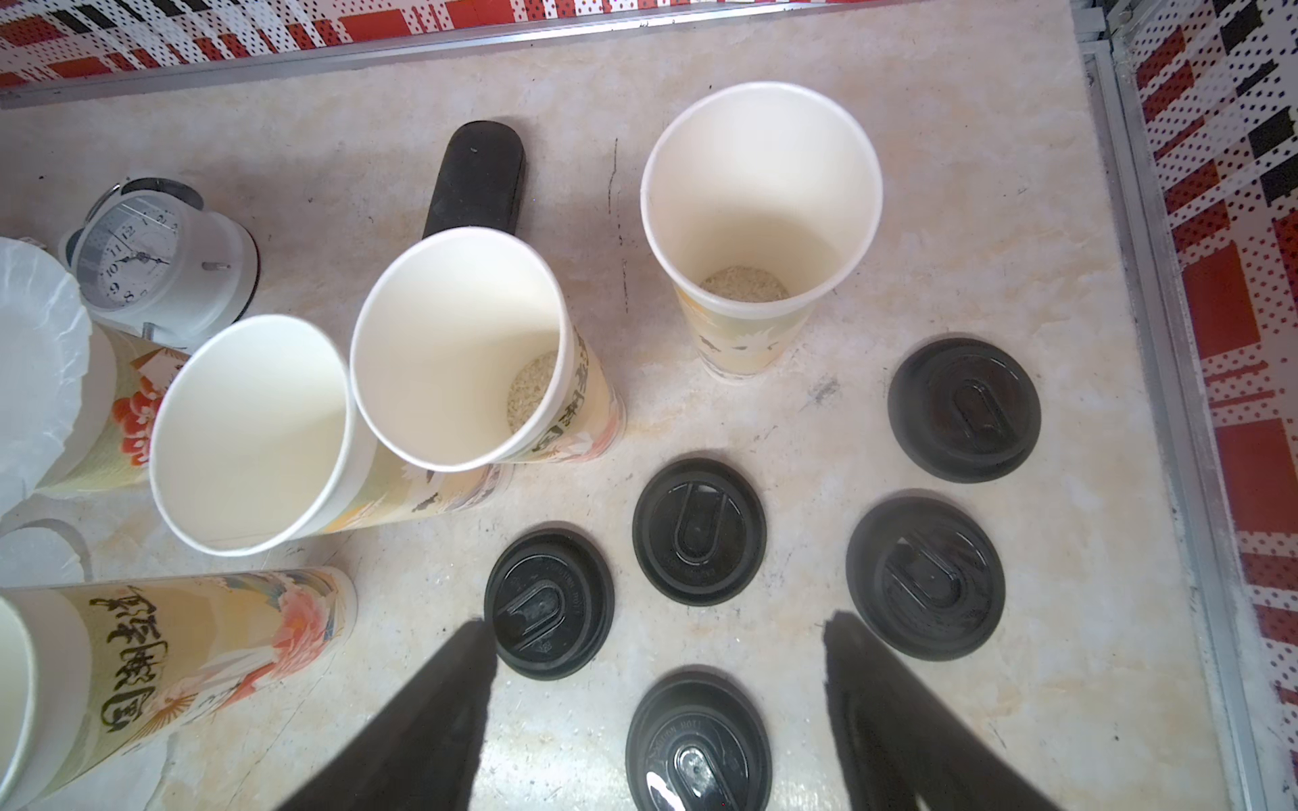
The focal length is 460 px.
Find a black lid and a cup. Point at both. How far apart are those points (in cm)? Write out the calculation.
Black lid: at (962, 395), depth: about 29.4 cm
Cup: at (466, 311), depth: about 21.7 cm
Offset across the image: about 29.1 cm
Depth offset = 29.4 - 21.7 = 7.7 cm
Total distance = sqrt(offset across the image^2 + depth offset^2) = sqrt(29.1^2 + 7.7^2) = 30.1 cm
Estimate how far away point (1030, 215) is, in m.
0.329
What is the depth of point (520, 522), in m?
0.332
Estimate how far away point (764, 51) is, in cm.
38.6
